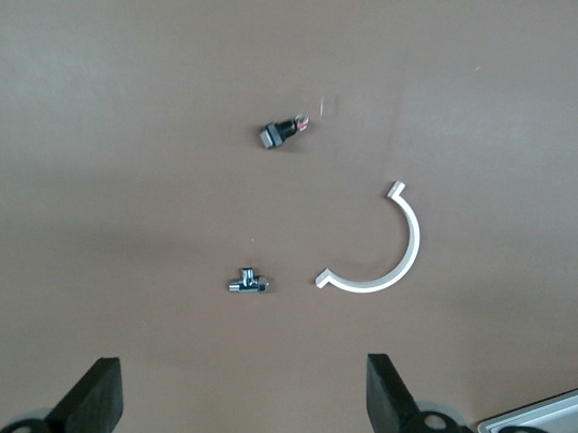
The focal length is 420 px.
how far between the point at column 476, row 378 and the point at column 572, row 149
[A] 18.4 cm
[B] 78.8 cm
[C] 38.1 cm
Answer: [C]
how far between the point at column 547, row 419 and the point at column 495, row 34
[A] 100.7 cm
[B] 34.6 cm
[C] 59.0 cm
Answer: [C]
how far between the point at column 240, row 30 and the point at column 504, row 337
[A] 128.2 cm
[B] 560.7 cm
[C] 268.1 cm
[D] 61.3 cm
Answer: [D]
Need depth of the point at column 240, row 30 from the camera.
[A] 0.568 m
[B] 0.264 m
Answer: [A]
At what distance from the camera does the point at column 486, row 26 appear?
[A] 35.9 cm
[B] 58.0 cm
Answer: [B]
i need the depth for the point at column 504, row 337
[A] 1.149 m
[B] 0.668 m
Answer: [B]
